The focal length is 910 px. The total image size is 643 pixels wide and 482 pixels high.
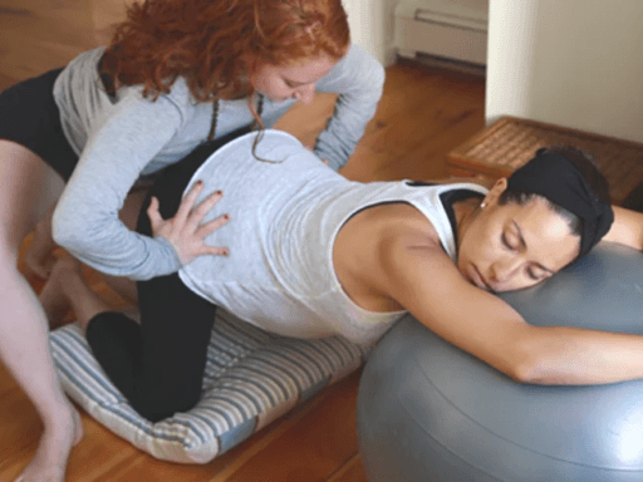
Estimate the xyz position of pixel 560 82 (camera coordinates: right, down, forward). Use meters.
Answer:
(0.60, -0.40, 2.25)

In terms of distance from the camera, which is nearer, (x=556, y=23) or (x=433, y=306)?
(x=433, y=306)

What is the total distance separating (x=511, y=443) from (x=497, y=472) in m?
0.04

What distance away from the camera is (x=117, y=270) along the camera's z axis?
59.2 inches

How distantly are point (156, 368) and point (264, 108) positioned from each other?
20.5 inches

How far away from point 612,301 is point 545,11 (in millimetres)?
1200

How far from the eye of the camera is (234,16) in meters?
1.44

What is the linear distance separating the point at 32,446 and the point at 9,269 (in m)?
0.36

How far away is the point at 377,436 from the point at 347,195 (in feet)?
1.39

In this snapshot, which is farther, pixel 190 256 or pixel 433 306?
pixel 190 256

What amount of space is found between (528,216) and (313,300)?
0.43 meters

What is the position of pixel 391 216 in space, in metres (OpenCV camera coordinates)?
(0.11, -0.04, 1.37)

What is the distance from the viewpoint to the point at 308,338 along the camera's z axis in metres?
1.73

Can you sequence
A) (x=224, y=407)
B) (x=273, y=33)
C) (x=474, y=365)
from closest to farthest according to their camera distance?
1. (x=474, y=365)
2. (x=273, y=33)
3. (x=224, y=407)

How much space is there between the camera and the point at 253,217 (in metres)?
1.57

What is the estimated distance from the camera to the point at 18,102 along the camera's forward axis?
173 cm

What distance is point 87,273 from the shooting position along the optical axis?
7.19ft

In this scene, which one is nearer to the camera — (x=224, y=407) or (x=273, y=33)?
(x=273, y=33)

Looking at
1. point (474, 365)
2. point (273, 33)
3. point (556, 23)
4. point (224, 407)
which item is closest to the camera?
point (474, 365)

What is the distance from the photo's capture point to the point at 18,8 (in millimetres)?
3900

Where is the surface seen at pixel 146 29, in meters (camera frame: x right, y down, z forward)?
(-0.30, -0.36, 1.57)

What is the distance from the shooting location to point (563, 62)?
2222mm

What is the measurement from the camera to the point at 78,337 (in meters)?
1.87
